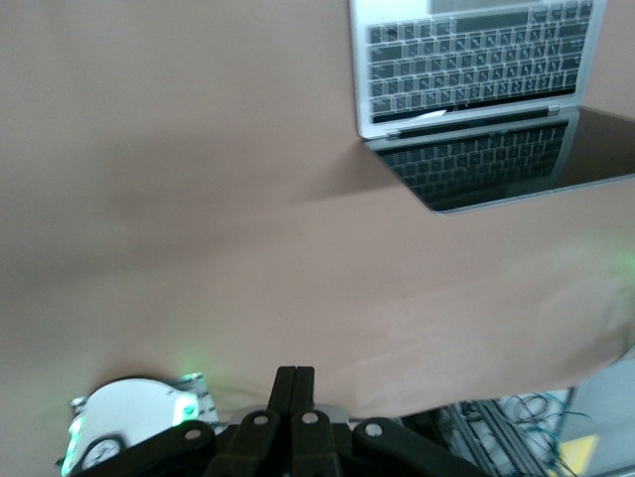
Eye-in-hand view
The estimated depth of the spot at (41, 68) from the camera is 37.4 centimetres.
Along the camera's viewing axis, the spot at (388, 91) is 44.6 centimetres out.
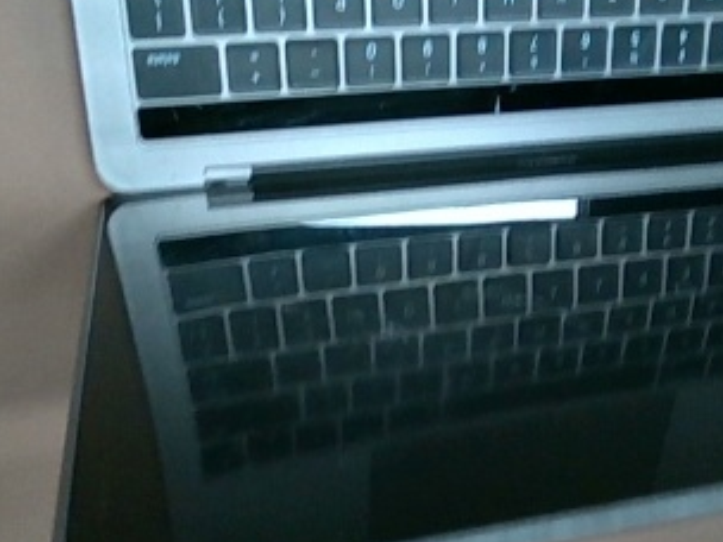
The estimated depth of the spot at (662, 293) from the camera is 20.2 centimetres.
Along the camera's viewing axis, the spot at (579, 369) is 16.6 centimetres out.
